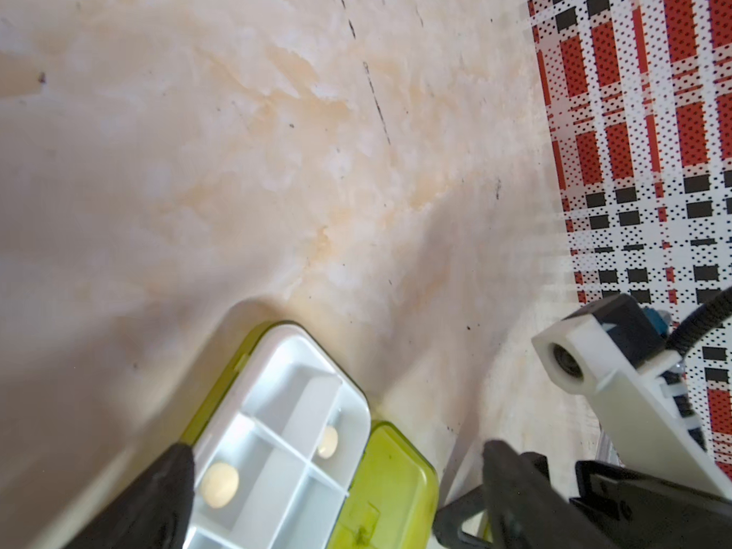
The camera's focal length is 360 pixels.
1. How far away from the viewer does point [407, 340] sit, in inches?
The depth is 8.1 inches.
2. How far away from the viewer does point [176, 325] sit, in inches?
The depth is 4.3 inches.
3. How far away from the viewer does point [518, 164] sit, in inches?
The depth is 14.4 inches.
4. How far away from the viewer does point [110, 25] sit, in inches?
The depth is 3.8 inches.
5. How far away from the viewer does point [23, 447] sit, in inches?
The depth is 3.2 inches.
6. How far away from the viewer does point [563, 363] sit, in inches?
The depth is 8.0 inches.
